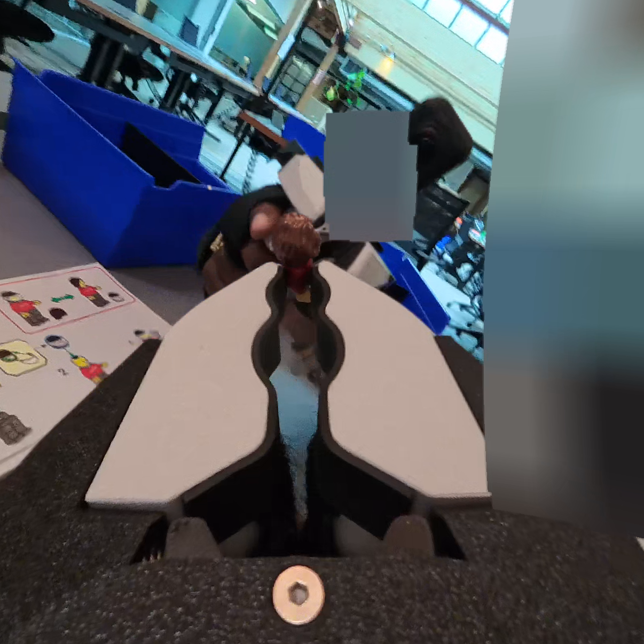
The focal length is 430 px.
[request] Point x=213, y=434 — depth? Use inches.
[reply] 2.9 in
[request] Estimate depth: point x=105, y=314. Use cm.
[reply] 32.5 cm
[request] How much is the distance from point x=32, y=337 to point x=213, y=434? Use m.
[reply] 0.254 m
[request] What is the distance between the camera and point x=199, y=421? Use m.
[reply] 0.077 m
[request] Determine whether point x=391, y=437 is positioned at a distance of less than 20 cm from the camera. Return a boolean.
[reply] true
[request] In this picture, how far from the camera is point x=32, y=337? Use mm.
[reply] 266 mm
